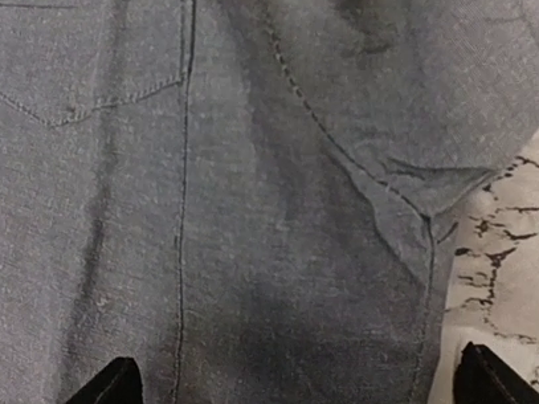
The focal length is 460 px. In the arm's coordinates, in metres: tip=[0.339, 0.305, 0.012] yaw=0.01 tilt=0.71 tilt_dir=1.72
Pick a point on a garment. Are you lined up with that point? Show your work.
Garment: at (203, 81)
Going straight down, the gripper lands at: (296, 383)
Offset right in the image ≈ -0.019 m
Offset up in the image ≈ 0.067 m
Image right, in the arm's axes = (cos(yaw), sin(yaw)) = (cos(0.01), sin(0.01)) = (1.000, 0.010)
Image up, in the arm's axes = (-sin(yaw), cos(yaw)) = (-0.010, 1.000)
Move = offset right · image right + offset up · image up = -0.019 · (1.000, 0.010) + 0.067 · (-0.010, 1.000) = (-0.020, 0.067) m
Target = tip + move = (0.339, 0.305) + (-0.020, 0.067) = (0.319, 0.372) m
Length of the move = √((-0.020)² + 0.067²) = 0.070 m
Lined up (within 0.02 m)? 0.070 ≥ 0.02, so no
